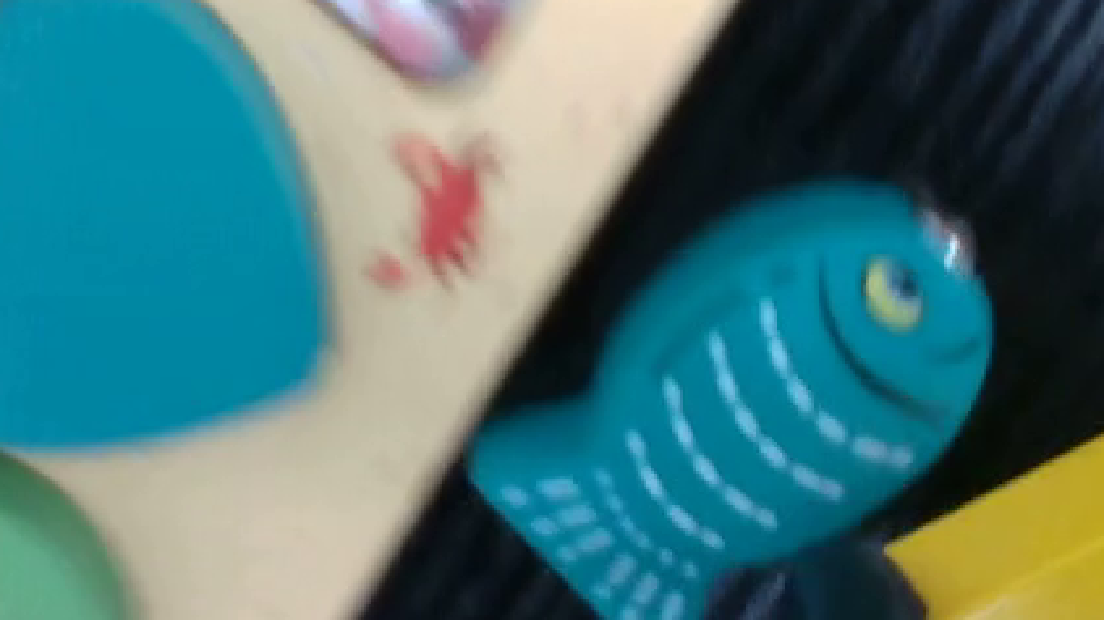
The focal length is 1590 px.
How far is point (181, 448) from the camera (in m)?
0.13
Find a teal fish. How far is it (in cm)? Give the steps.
Pixel: (762, 409)
Edges: (563, 578), (952, 225)
Apparent size = sqrt((952 - 563)**2 + (578 - 225)**2) = 525 px
Actual size ~ 4.3 cm
Distance = focal length * actual size / apparent size = 1590 * 4.3 / 525 = 13.0 cm
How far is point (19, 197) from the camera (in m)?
0.12
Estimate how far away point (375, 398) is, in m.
0.13
